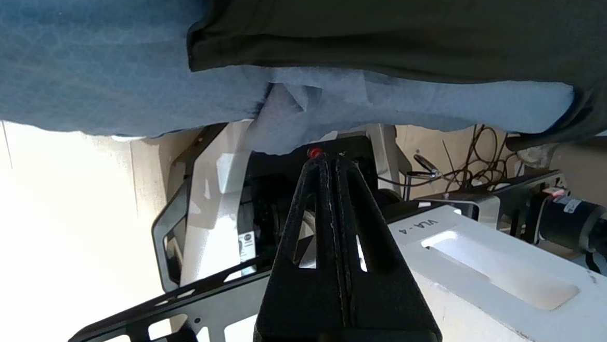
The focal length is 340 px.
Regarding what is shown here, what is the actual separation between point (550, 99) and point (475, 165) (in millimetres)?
934

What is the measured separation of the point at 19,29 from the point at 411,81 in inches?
9.31

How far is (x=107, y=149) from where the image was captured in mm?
649

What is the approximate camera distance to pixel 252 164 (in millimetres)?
580

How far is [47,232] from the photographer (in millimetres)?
645

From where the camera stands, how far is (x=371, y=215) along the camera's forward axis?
103 millimetres

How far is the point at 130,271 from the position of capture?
29.85 inches

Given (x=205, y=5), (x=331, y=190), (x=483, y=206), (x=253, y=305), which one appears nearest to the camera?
(x=331, y=190)

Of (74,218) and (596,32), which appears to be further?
(74,218)

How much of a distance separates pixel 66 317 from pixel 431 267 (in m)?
0.784

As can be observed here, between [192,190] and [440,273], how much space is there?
382 millimetres

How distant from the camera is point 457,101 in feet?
0.985

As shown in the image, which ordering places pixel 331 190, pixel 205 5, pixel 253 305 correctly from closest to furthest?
pixel 331 190, pixel 205 5, pixel 253 305

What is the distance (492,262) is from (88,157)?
0.685 meters

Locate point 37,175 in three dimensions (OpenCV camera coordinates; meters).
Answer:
(-0.484, 0.008, 0.606)

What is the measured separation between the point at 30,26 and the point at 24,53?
13 mm

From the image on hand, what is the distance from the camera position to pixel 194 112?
219 mm

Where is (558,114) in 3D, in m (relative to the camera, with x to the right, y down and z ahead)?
(0.318, -0.070, 0.423)

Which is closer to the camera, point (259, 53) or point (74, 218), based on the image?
point (259, 53)

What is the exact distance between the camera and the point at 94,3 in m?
0.152

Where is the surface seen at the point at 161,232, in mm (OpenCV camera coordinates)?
(-233, 101, 549)

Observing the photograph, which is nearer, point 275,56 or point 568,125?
point 275,56

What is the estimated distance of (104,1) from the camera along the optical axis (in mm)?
153
